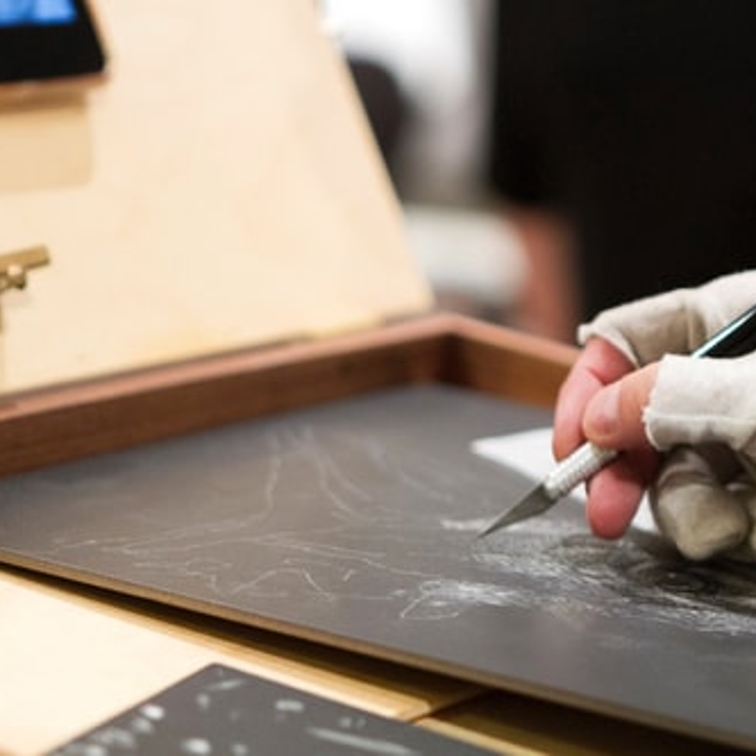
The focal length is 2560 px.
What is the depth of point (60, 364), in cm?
81.1
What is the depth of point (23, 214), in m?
0.817
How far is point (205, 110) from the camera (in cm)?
89.9
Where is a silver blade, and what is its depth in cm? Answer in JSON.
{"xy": [523, 509], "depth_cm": 74.2}
